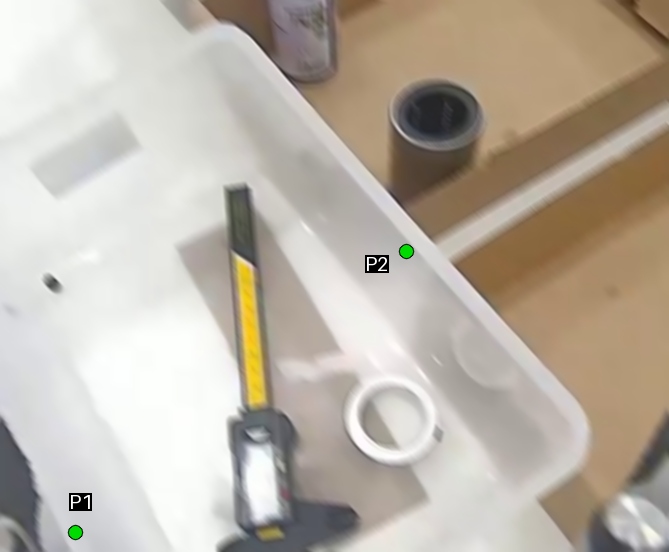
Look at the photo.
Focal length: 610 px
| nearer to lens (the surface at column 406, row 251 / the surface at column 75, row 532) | The surface at column 75, row 532. |
